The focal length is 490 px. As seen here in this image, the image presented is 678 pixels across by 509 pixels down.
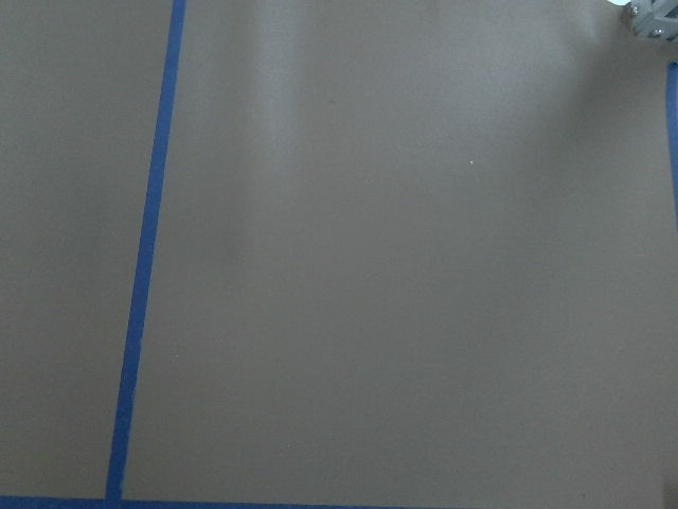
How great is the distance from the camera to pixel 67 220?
0.332 metres

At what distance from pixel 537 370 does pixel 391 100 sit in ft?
0.737

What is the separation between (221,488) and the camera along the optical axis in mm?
310

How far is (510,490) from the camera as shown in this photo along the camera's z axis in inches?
12.90

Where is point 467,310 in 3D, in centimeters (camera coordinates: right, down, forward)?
(9.1, 3.8, 34.9)

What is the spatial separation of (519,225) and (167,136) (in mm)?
264

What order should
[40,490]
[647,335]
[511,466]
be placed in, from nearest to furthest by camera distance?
[40,490]
[511,466]
[647,335]

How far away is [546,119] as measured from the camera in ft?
1.263

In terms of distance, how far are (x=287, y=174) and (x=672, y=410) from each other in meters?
0.324

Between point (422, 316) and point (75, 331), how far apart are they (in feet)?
0.756

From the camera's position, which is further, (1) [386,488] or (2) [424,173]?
(2) [424,173]

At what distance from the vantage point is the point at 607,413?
0.345 metres

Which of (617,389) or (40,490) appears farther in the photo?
(617,389)

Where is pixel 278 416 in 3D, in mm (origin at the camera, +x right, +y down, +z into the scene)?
(-40, 104, 321)

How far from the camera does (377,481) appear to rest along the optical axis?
32.0 cm

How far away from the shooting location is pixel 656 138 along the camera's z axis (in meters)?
0.392

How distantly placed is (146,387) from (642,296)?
0.357 metres

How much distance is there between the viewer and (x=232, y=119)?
358 mm

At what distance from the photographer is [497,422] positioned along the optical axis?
33.6 cm

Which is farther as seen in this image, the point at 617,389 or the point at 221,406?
the point at 617,389

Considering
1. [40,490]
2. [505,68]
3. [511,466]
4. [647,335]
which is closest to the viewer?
[40,490]

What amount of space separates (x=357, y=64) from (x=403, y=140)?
0.070 metres

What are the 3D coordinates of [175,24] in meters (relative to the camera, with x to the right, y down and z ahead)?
(-0.123, -0.174, 0.368)
